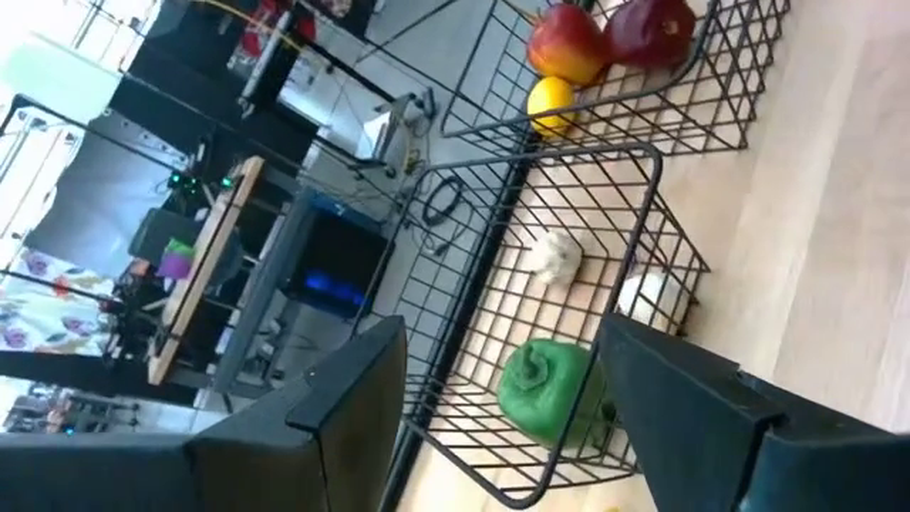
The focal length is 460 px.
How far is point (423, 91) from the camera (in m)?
3.121
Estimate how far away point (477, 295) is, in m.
0.527
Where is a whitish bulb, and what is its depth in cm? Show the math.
Location: (555, 258)
Edges: (543, 282), (566, 235)
Apparent span = √((566 − 543)² + (282 − 235)²) = 52 px
Actual span ≈ 4.8 cm
Distance = focal length × actual span / apparent span = 460 × 4.8 / 52 = 42.5 cm
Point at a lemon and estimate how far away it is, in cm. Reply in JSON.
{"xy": [550, 94], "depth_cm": 49.9}
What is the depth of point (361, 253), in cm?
260.5
